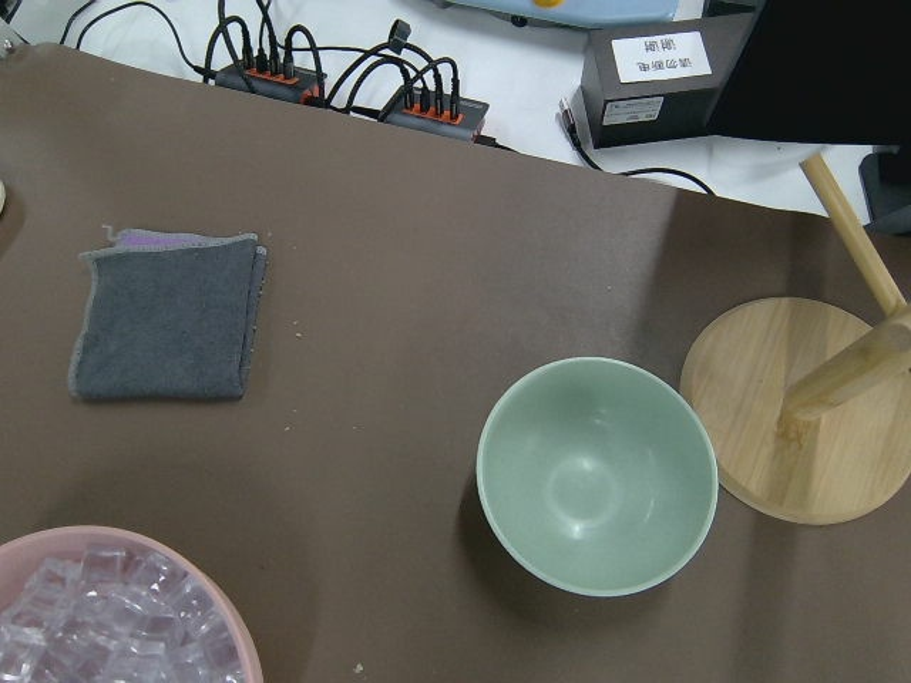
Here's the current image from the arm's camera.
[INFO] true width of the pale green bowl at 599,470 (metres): 0.133
